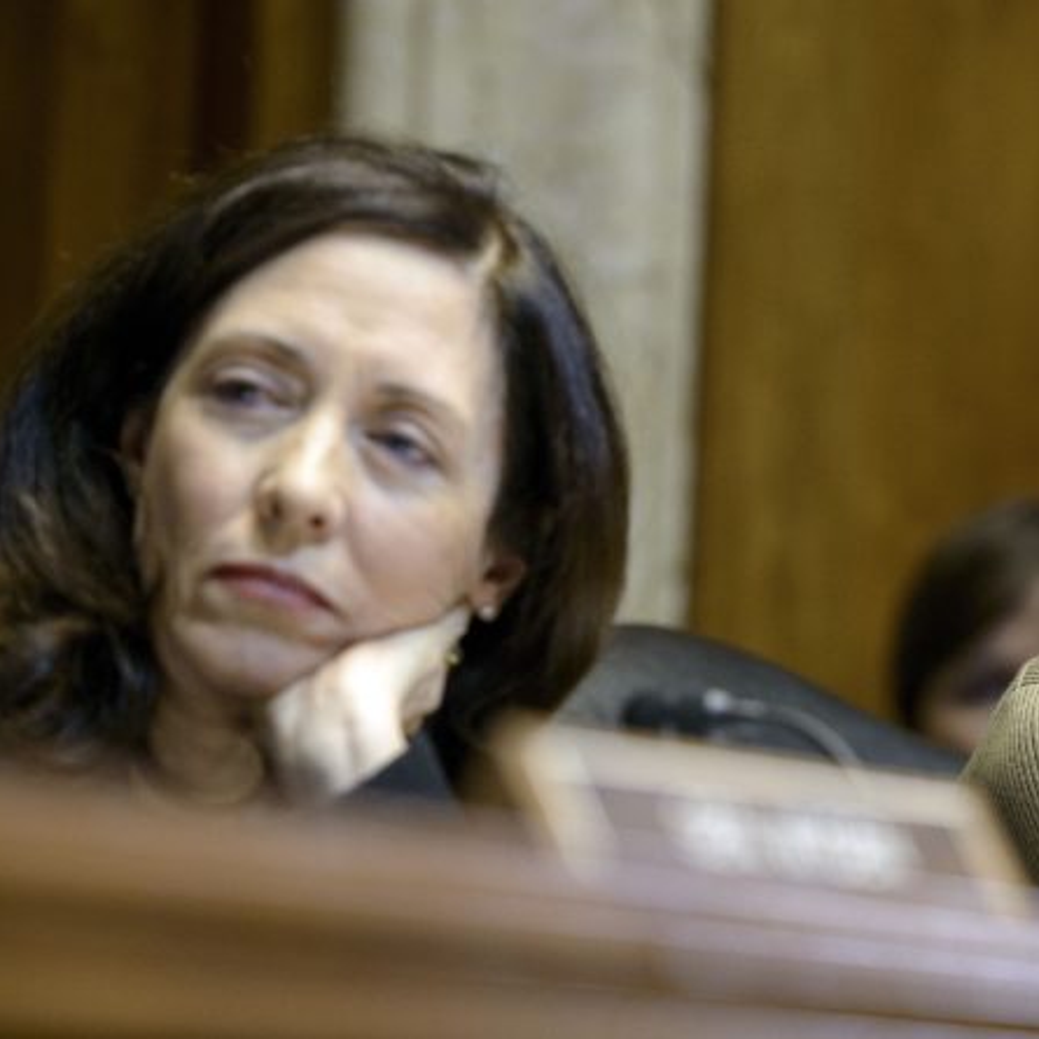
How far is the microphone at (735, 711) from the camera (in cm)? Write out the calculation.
Edge pixels: (621, 708), (852, 746)
Real size across the view ≈ 8.4 cm
Size in pixels = sqrt((852 - 621)^2 + (746 - 708)^2) = 234 px
Focal length ≈ 7040 px
Distance from the camera = focal length * real size / size in pixels = 7040 * 8.4 / 234 = 252.7 cm
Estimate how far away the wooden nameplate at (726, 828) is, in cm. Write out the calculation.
Edge pixels: (500, 784), (1017, 859)
Real size across the view ≈ 17.0 cm
Size in pixels = sqrt((1017 - 500)^2 + (859 - 784)^2) = 522 px
Distance from the camera = focal length * real size / size in pixels = 7040 * 17.0 / 522 = 229.3 cm
